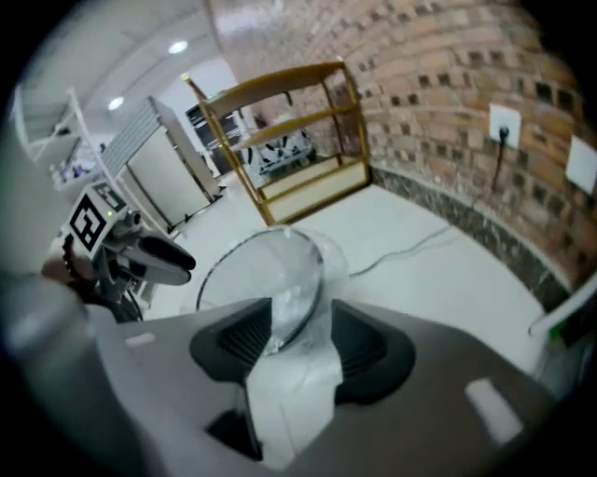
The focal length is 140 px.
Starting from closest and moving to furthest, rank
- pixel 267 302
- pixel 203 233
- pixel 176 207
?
1. pixel 267 302
2. pixel 203 233
3. pixel 176 207

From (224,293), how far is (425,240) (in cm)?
63.6

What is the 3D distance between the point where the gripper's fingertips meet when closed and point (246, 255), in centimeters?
22.5

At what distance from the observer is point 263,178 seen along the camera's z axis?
136.9 cm

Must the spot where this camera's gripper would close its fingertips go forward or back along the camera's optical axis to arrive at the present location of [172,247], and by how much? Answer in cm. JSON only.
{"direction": "forward", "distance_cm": 8.0}

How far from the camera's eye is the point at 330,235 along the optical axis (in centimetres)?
60.2

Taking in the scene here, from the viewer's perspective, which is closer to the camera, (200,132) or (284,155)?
(284,155)

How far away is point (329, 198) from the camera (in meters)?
0.733

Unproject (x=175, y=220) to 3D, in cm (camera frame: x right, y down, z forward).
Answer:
(-201.7, -22.0, 185.3)

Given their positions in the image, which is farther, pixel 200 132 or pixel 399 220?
pixel 200 132

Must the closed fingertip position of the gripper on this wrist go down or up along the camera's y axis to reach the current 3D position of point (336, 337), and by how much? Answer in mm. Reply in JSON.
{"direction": "down", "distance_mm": 20}

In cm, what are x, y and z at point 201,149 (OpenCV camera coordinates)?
(-363.8, -313.3, 415.3)

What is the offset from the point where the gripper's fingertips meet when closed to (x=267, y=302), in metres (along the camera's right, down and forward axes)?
(-0.016, -0.006, -0.016)

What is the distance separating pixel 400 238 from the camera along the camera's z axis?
46.5 cm

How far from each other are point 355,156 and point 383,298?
784mm

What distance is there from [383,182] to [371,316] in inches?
32.68

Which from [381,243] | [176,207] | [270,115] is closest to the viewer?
[381,243]

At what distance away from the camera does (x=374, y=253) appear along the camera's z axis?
46.2 cm

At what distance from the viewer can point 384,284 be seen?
1.223 feet

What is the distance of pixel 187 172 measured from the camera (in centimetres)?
151.1

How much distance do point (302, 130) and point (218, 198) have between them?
5.027ft

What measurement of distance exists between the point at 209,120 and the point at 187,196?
1.820m

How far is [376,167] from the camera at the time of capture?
69.4 cm

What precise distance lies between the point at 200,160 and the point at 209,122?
6.812ft

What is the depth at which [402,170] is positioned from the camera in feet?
1.808

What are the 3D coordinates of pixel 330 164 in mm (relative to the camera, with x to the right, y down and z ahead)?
(212, -484, 913)

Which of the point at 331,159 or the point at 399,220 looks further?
the point at 331,159
